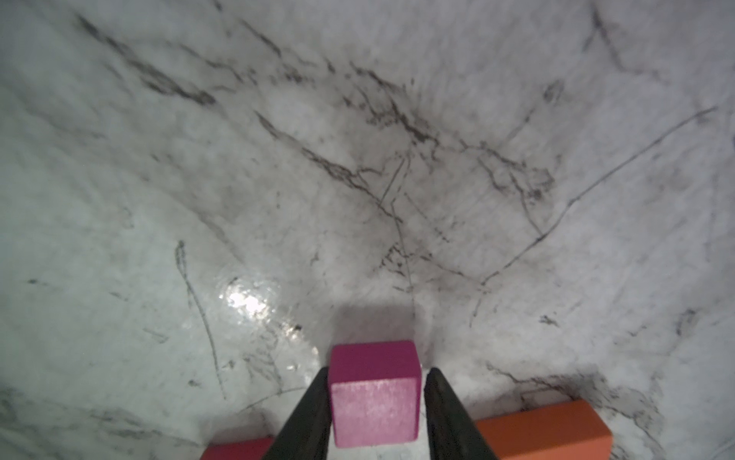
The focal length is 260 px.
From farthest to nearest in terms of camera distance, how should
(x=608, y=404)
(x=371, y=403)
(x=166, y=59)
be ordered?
(x=608, y=404), (x=371, y=403), (x=166, y=59)

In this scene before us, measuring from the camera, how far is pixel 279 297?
85mm

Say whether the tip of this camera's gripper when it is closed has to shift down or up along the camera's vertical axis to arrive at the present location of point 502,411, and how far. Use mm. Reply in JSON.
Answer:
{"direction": "down", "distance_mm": 21}

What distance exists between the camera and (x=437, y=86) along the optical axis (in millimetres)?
67

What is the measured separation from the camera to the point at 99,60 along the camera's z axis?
60 millimetres

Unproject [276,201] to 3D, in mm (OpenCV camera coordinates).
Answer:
(-29, -9, 74)

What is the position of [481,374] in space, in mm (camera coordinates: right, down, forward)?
(42, 52, 104)

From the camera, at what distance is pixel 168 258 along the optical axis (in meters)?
0.078

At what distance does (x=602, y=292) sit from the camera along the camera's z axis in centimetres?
9.4

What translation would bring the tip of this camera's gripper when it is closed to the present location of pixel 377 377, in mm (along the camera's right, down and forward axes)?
(0, -9, -12)

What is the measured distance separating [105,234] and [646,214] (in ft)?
0.546

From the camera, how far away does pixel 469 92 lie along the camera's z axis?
6.8 cm

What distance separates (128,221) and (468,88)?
0.330 ft

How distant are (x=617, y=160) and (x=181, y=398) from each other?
0.549ft

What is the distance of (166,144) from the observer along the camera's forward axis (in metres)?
0.067

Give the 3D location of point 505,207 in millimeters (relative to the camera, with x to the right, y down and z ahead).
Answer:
(39, -8, 80)

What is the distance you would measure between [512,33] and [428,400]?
104mm

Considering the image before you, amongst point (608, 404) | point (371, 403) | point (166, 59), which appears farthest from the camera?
point (608, 404)

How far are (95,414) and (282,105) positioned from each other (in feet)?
0.423

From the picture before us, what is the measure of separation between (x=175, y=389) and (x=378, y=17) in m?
0.132

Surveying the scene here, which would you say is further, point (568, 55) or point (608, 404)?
point (608, 404)

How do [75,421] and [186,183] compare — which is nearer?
[186,183]

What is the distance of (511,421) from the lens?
110 mm

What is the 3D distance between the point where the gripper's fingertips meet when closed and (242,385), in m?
0.051

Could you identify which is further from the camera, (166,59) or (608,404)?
(608,404)

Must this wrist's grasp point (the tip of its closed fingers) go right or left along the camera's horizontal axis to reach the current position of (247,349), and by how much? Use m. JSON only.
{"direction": "left", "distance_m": 0.046}

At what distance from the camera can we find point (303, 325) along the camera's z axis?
9.0 cm
